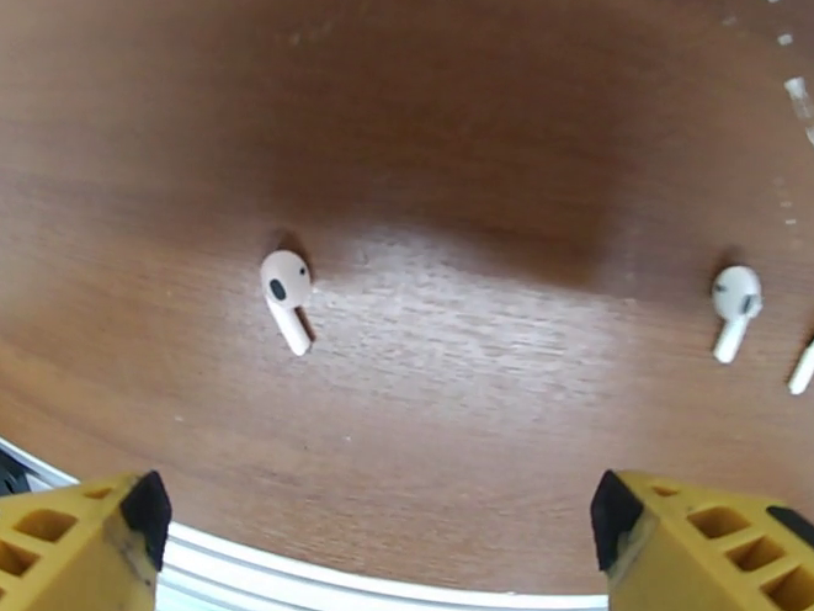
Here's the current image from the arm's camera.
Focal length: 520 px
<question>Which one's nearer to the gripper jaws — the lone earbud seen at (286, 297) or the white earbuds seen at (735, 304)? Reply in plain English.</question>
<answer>Looking at the lone earbud seen at (286, 297) and the white earbuds seen at (735, 304), the one closer to the robot's fingers is the lone earbud.</answer>
